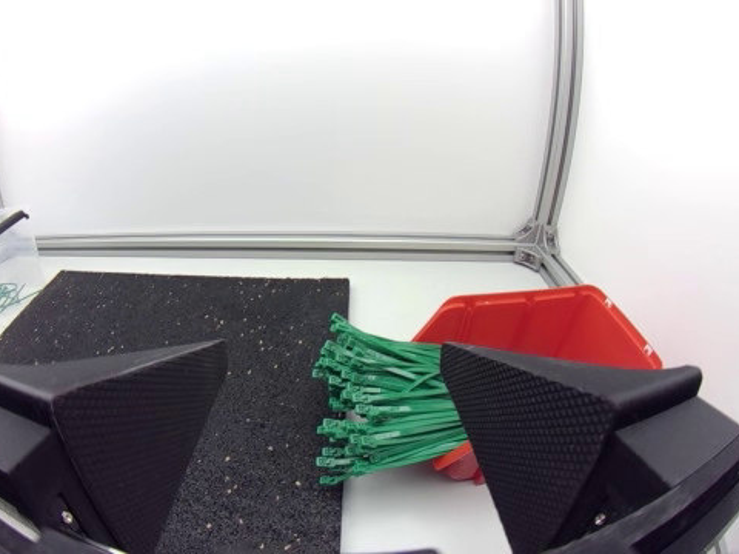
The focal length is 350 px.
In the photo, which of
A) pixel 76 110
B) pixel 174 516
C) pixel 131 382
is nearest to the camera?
pixel 131 382

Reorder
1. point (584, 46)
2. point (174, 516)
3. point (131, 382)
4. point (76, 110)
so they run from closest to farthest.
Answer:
point (131, 382), point (174, 516), point (584, 46), point (76, 110)

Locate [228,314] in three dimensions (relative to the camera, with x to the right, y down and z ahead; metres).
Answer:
(-0.196, 0.055, 0.460)

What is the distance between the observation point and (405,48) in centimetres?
47.2

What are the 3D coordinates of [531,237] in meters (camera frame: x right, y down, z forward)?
(0.315, -0.072, 0.622)

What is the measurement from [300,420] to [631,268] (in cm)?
47.3

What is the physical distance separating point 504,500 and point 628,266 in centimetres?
48.1

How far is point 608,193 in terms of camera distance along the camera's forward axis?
438 mm

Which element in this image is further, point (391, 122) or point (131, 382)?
point (391, 122)

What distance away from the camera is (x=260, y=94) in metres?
0.500

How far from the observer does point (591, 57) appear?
40.1 centimetres

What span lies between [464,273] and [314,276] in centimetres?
25.9

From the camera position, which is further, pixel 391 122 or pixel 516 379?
pixel 391 122

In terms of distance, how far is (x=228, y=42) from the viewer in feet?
1.452

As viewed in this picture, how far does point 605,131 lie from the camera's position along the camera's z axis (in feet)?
1.375

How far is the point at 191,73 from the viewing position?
46.4 centimetres

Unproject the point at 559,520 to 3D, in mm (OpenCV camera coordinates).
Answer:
(38, 47, 48)

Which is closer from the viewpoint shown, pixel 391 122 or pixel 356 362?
pixel 356 362

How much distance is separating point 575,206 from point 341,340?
48.3 centimetres

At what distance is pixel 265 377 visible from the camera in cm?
37.4

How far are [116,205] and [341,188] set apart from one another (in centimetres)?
48.3

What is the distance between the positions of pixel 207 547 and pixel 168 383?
259mm

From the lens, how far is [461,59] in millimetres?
482
